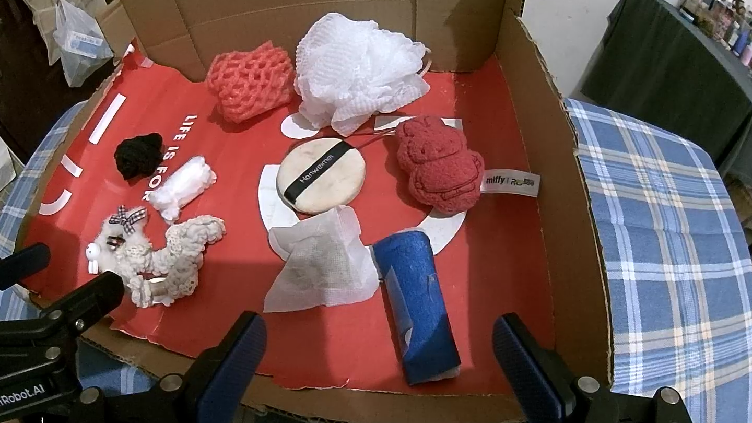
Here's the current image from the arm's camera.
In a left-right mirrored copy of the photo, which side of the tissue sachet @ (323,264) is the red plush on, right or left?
left
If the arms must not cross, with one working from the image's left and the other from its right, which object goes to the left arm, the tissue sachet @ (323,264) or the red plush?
the tissue sachet
